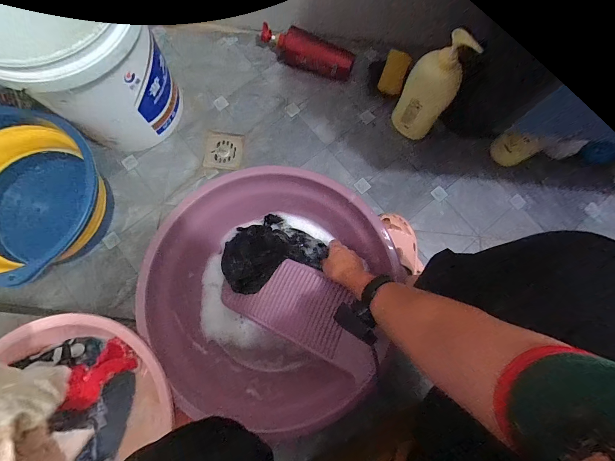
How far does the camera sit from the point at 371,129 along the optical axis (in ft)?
2.676

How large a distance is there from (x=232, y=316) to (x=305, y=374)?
0.206 metres

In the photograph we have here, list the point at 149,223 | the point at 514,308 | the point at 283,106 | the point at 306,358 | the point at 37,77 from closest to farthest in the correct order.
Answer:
1. the point at 514,308
2. the point at 37,77
3. the point at 306,358
4. the point at 149,223
5. the point at 283,106

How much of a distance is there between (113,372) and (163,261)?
0.247 meters

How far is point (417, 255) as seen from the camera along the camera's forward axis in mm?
724

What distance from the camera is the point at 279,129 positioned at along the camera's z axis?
0.828 metres

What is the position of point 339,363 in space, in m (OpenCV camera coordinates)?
(0.060, 0.248, 0.561)

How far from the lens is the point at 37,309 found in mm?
705

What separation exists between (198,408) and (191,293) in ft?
0.761

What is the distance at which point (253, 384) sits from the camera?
612 mm

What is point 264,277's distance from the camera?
667mm

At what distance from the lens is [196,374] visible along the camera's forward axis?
57.2 centimetres

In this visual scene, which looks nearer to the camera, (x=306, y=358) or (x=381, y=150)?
(x=306, y=358)

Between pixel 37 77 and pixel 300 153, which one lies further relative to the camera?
pixel 300 153

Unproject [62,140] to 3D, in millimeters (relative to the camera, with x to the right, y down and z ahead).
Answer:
(-607, -224, 745)

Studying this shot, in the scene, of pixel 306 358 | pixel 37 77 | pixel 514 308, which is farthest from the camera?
pixel 306 358

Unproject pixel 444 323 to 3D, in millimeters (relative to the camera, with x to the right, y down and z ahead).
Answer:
(151, 103, 332)

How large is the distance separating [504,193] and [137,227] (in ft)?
3.099

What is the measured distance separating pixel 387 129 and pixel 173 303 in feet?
2.206

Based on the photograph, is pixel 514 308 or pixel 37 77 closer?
pixel 514 308

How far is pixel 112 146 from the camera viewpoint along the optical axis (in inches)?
30.09

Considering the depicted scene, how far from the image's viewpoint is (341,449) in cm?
60.9

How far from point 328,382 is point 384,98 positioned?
2.350 ft
